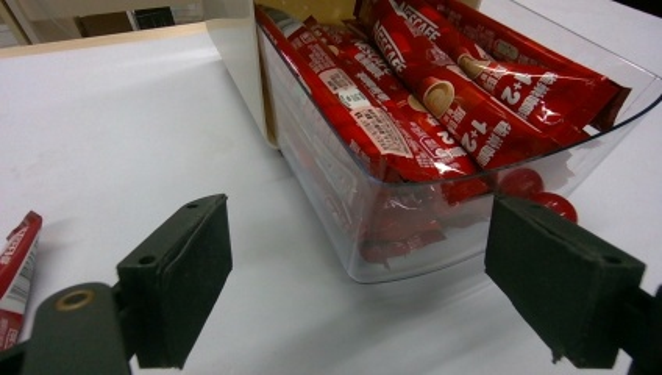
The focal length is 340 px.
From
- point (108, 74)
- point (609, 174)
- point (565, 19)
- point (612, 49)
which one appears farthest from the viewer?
point (565, 19)

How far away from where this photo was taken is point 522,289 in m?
0.080

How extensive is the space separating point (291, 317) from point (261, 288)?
19mm

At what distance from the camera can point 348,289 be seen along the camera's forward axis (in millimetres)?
146

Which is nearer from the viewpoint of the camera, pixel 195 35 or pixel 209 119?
pixel 209 119

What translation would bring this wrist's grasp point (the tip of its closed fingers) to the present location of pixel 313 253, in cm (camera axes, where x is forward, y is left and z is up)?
(4.4, 1.8, -2.3)

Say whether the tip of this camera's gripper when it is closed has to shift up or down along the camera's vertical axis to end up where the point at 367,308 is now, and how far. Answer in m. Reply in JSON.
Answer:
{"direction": "down", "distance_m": 0.042}

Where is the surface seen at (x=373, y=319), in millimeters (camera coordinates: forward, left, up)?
(137, -17, -53)

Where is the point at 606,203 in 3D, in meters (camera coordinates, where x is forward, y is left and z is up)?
(0.182, -0.150, -0.009)

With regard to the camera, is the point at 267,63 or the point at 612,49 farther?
the point at 612,49

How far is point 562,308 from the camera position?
0.069m

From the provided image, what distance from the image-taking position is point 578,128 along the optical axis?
0.438 ft

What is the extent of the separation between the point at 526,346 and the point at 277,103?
0.471 ft

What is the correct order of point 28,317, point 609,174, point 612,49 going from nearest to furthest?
point 28,317, point 609,174, point 612,49

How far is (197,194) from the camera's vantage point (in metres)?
0.182

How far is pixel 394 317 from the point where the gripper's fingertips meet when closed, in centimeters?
5.4

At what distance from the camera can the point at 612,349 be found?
0.065 m

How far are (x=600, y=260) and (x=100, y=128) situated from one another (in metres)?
0.262

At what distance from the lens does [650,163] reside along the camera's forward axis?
206mm

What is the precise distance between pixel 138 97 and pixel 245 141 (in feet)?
0.331

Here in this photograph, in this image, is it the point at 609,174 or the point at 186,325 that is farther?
the point at 609,174

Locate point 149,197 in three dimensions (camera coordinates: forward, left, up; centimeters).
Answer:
(18.0, 9.7, -0.5)

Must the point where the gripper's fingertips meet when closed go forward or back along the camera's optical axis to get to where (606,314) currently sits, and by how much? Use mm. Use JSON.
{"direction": "back", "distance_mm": 50}

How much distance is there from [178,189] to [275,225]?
0.198 feet

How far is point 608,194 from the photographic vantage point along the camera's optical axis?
187mm

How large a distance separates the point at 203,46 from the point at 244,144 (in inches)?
6.07

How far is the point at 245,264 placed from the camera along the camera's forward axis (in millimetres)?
153
